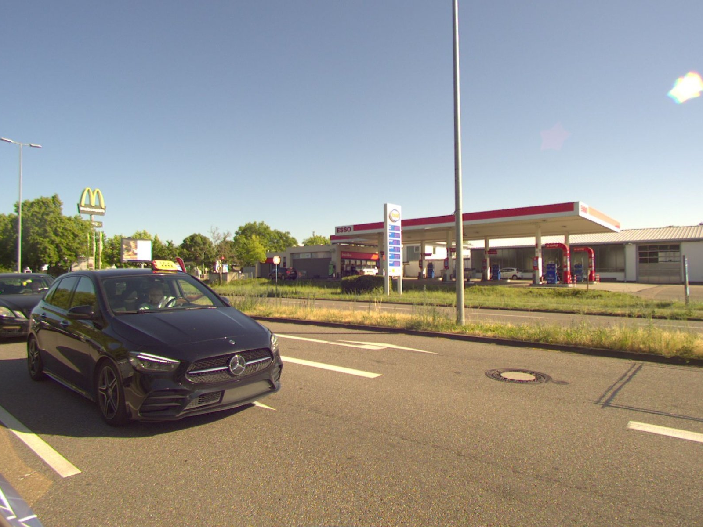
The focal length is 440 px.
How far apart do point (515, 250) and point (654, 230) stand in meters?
16.0

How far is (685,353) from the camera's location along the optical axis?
6910 mm

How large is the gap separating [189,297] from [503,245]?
58282 millimetres

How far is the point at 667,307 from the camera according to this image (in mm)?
20625

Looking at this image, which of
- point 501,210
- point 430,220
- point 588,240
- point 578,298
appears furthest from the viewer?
point 588,240

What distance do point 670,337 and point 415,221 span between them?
107ft

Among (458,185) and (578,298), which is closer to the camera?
(458,185)

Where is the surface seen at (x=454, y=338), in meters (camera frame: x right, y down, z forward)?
(2.13, 1.51, 9.18)

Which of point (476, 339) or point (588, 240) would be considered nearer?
point (476, 339)

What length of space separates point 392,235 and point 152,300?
2638 centimetres

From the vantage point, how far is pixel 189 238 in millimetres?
72307

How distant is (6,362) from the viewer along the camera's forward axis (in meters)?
7.17

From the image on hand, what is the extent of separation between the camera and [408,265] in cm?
6731

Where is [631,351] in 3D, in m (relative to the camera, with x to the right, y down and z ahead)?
(4.55, 1.39, 7.28)

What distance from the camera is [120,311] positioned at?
462cm

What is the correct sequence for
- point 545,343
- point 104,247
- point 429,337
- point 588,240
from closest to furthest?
1. point 545,343
2. point 429,337
3. point 588,240
4. point 104,247

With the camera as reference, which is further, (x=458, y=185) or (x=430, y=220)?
(x=430, y=220)

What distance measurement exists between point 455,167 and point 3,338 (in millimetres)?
10386

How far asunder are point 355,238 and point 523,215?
1905 centimetres

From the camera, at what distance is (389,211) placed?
31382 mm

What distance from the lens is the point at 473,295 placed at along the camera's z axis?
28.9 meters

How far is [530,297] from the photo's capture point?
1047 inches

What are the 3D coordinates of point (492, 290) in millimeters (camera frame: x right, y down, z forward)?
(10136, 1895, 31898)
